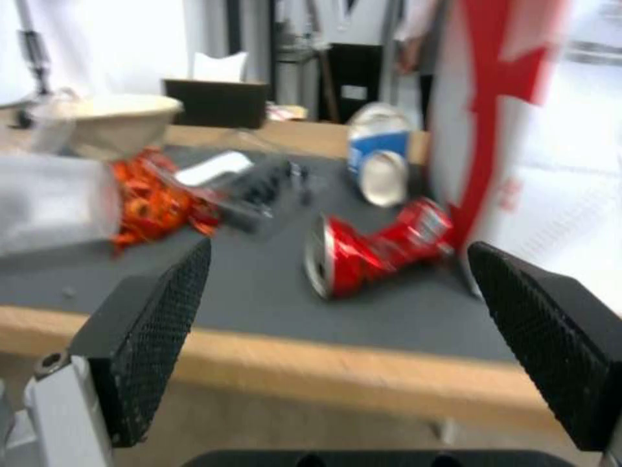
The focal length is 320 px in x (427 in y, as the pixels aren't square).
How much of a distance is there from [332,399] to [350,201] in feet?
0.842

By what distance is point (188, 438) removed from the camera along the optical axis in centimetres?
101.7

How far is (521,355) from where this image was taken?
3.70 inches

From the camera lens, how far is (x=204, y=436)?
1.026 meters

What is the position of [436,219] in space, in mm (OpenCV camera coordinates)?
(119, -11, 305)

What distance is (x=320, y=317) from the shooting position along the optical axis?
0.875ft

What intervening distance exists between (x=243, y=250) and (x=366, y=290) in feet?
0.448

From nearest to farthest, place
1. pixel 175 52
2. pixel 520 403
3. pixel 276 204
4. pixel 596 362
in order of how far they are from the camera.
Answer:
1. pixel 596 362
2. pixel 520 403
3. pixel 276 204
4. pixel 175 52

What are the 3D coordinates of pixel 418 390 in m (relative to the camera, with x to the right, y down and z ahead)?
(0.072, 0.080, 0.215)

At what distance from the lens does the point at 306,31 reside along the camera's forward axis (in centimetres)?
243.9

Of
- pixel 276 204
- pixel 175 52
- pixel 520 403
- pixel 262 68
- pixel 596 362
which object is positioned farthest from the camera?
pixel 262 68

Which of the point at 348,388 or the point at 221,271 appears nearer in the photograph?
the point at 348,388

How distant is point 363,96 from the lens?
8.716ft

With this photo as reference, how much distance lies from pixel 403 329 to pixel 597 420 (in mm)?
189

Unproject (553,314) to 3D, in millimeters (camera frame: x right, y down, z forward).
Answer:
(62, 16, 81)

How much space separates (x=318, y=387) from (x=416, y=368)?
0.071 meters

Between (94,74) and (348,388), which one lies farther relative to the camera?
(94,74)

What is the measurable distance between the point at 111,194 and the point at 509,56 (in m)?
0.364

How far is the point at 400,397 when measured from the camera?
0.218 meters

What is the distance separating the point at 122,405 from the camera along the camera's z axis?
0.233 feet

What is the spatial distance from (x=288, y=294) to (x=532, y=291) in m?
0.220

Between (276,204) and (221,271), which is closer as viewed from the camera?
(221,271)

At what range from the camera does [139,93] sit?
33.68 inches
